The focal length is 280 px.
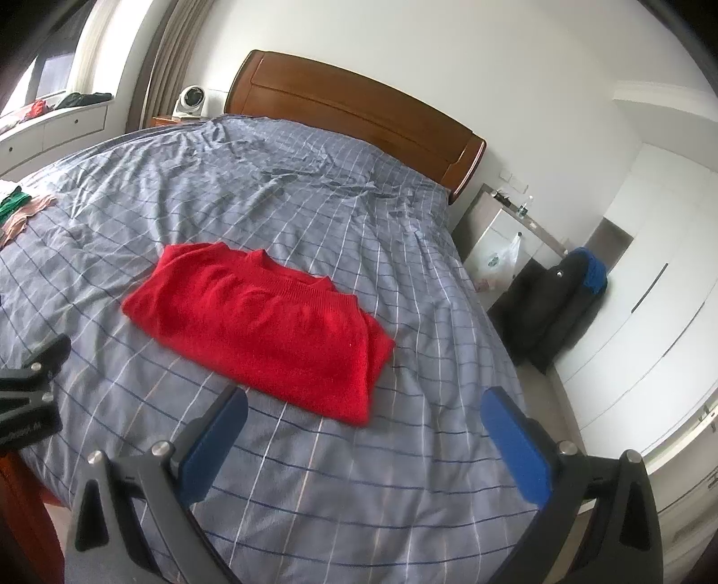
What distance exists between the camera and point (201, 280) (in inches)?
14.37

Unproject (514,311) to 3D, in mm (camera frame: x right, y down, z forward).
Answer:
(1072, 17, 1747)

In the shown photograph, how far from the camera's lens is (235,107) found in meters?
1.42

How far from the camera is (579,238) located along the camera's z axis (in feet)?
6.15

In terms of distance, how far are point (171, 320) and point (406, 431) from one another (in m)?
0.35

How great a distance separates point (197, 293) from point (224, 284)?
0.05 meters

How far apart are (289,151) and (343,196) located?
478 mm

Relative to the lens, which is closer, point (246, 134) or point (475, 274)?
point (246, 134)

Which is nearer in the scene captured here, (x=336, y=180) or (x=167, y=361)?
(x=167, y=361)

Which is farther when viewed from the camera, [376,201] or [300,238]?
[376,201]

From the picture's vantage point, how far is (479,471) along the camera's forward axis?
346mm

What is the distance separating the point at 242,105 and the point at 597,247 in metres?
3.06

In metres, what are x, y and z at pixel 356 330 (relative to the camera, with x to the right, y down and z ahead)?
(-0.011, 0.034, 0.442)

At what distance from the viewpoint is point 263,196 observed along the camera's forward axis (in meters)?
0.68

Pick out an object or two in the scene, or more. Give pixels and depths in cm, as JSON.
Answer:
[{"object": "red sweater", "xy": [265, 324], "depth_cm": 35.6}]

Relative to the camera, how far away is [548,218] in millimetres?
1837

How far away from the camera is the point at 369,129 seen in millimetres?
1515

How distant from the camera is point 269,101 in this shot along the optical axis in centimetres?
140.3
